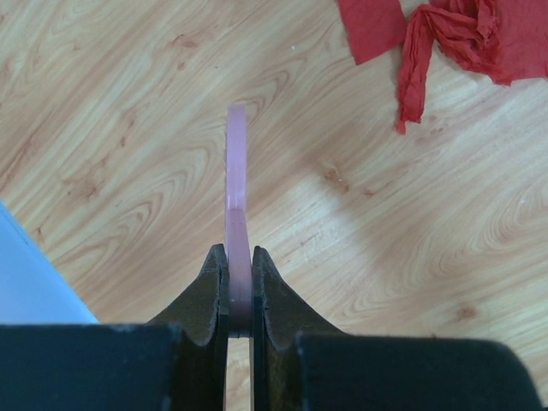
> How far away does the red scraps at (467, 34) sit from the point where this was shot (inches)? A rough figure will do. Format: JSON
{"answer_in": 11}
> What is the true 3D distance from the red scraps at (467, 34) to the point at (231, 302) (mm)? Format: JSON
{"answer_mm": 277}
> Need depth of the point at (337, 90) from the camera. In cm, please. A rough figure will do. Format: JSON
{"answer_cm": 32}
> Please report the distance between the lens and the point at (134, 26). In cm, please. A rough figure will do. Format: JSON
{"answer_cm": 33}
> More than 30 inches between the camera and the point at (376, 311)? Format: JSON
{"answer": false}
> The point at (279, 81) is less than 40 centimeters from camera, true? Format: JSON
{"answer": true}
